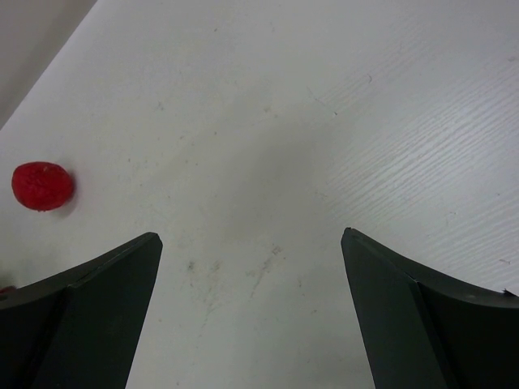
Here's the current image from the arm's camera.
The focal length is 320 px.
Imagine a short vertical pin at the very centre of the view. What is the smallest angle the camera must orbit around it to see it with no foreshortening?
59 degrees
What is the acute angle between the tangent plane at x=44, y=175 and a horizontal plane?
72 degrees
